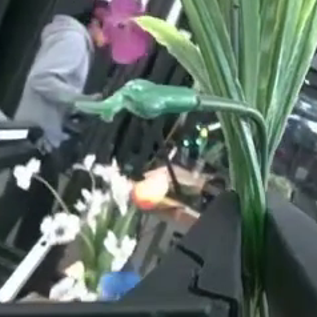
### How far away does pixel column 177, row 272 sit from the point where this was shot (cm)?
~6.6 cm

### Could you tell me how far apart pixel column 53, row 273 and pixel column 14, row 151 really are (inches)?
~11.2 in

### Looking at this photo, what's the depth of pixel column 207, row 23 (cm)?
~10.2 cm

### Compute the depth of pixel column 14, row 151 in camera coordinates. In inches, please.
~37.5 in

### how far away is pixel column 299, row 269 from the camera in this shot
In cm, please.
~6.6 cm

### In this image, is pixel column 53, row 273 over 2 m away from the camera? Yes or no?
No

